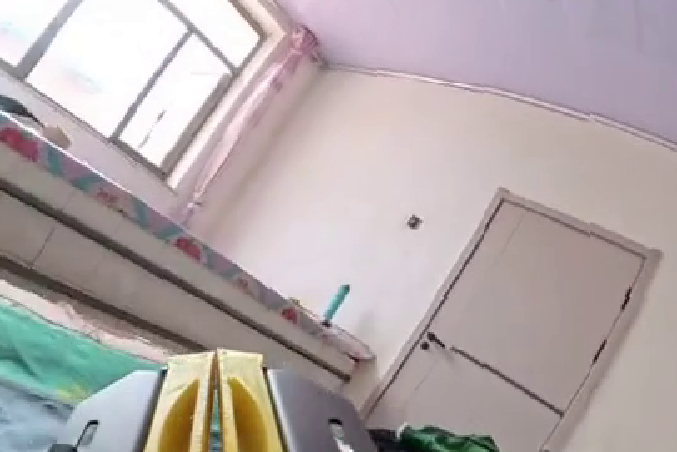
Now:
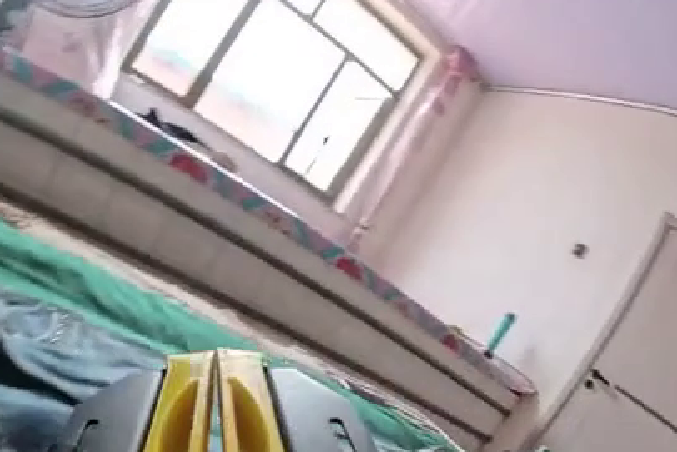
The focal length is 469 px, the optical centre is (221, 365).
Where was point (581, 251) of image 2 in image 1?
[415, 223]
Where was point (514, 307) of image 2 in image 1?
[348, 278]
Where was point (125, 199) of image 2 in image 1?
out of view
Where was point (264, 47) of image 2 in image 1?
[105, 17]
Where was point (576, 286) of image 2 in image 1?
[409, 255]
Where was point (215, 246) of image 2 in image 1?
[47, 230]
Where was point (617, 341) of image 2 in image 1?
[450, 305]
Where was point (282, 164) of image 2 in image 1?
[116, 138]
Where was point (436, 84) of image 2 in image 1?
[277, 61]
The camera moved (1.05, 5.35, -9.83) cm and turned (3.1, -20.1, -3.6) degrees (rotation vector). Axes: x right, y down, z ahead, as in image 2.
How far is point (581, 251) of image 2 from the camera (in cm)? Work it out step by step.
Match in image 1: (415, 223)
Lens distortion: too large to triangulate
Estimated depth ≈ 252.2 cm
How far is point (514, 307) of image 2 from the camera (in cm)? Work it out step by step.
Match in image 1: (348, 278)
Lens distortion: too large to triangulate
Estimated depth ≈ 286.9 cm
